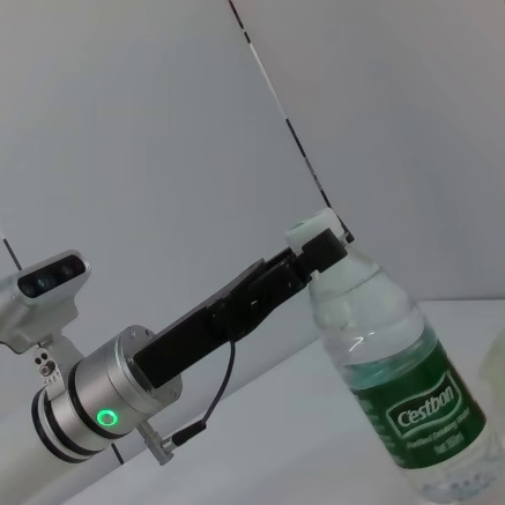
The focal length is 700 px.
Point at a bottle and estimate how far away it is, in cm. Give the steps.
Location: (383, 346)
Opposite edges: (359, 402), (444, 351)
Apparent size = sqrt((444 - 359)^2 + (402 - 351)^2) = 99 px
Physical size: about 5.6 cm
Distance from the camera = focal length * physical size / apparent size = 700 * 5.6 / 99 = 39.6 cm
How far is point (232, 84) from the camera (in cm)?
91.2
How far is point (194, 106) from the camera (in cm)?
90.0
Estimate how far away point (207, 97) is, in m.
0.904
